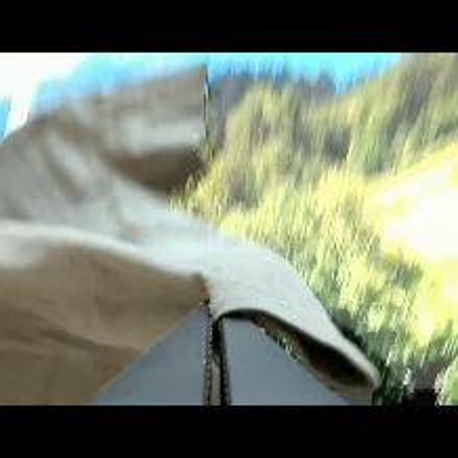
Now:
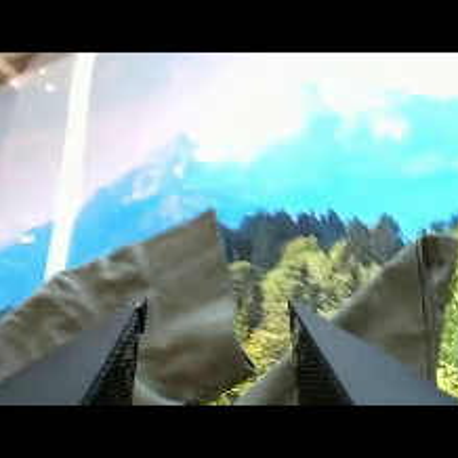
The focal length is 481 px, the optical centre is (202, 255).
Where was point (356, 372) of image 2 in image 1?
on the gripper
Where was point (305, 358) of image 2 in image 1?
on the gripper
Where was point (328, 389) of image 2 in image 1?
on the gripper
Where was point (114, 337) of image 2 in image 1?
on the gripper
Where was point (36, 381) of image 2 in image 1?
on the gripper
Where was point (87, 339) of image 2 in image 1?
on the gripper
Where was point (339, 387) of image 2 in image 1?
on the gripper
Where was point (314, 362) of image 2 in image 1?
on the gripper
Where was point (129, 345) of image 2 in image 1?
on the gripper
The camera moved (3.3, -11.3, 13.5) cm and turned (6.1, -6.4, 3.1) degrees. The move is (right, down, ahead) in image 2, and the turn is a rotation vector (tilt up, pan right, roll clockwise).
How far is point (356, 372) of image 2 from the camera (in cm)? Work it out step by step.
In image 1: it moves with the camera, so can't triangulate
Estimated depth: about 11.3 cm
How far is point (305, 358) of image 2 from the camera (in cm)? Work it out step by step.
In image 1: it moves with the camera, so can't triangulate
Estimated depth: about 14.8 cm
